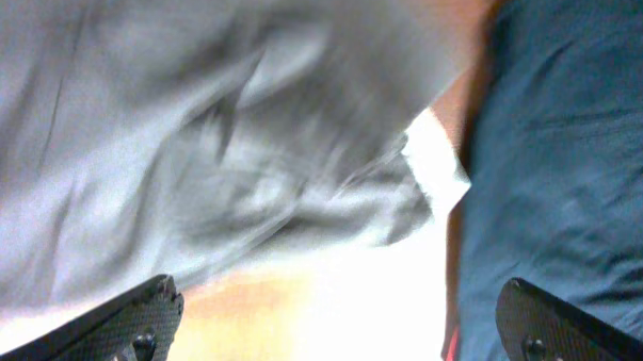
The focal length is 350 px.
Moving the navy garment seen at (574, 196) over to the grey cloth seen at (211, 98) requires a horizontal shift in the frame to the left.
The vertical direction in the image that takes the gripper toward the grey cloth seen at (211, 98) is up.
The vertical direction in the picture that takes the grey cloth seen at (211, 98) to the navy garment seen at (574, 196) is down.
